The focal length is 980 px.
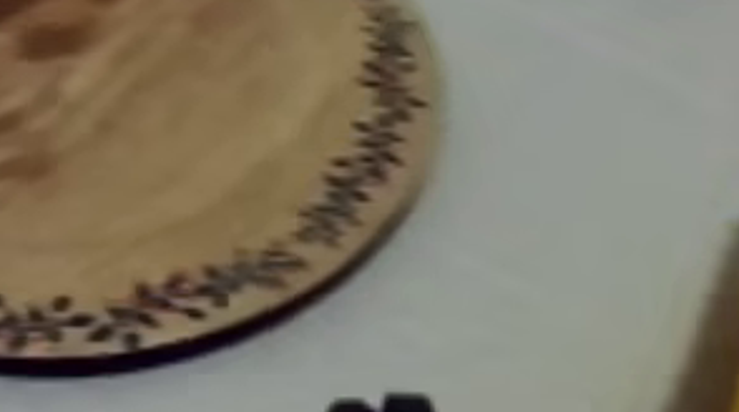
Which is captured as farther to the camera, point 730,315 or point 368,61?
point 368,61

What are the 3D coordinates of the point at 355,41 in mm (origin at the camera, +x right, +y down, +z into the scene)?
(-6, -72, 422)

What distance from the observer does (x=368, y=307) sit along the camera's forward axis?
1.116 ft

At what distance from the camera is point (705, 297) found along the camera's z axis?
37.2 centimetres

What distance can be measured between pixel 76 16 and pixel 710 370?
30.3 cm

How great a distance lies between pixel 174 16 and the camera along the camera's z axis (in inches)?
16.68

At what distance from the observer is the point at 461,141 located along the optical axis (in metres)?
0.406

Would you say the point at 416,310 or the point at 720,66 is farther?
the point at 720,66

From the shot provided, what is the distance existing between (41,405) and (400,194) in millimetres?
149

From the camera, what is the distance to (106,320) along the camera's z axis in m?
0.302

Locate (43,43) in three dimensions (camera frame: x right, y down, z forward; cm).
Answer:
(-14.0, -6.9, 40.0)

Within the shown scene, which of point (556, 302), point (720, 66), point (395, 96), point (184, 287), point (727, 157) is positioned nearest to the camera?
point (184, 287)

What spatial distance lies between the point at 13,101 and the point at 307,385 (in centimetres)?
16.9

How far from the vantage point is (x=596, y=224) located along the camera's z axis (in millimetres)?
388

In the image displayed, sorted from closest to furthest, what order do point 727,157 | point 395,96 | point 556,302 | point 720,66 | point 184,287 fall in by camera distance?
point 184,287, point 556,302, point 395,96, point 727,157, point 720,66

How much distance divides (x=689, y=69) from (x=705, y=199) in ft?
0.312

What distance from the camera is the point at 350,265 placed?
35.1cm

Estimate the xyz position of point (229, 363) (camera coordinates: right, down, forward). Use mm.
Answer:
(-46, 51, 314)

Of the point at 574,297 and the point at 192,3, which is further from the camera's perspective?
the point at 192,3

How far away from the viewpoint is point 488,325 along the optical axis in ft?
1.127

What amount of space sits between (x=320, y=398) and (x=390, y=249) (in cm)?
7.1

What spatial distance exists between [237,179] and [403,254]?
0.067 meters

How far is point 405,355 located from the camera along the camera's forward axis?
329mm
